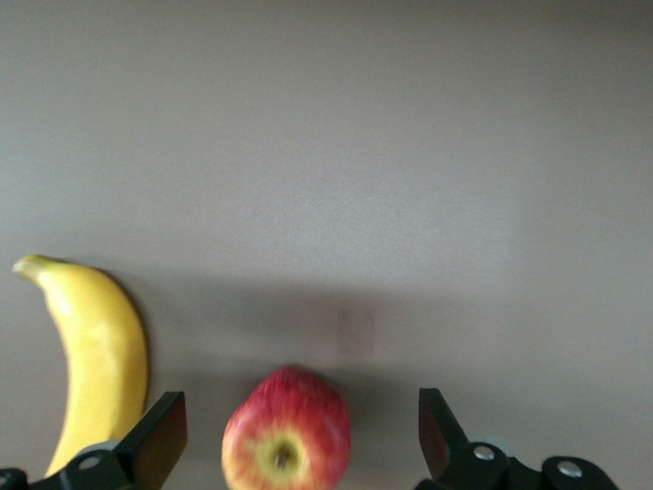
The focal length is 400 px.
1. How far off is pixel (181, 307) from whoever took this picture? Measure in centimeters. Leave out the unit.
25.5
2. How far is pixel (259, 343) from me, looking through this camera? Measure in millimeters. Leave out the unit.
253
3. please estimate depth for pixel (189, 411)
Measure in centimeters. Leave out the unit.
25.6
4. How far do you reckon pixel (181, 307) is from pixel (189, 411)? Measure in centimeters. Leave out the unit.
6.8
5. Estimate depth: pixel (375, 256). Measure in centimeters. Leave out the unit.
24.9
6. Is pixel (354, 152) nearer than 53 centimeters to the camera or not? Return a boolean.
True
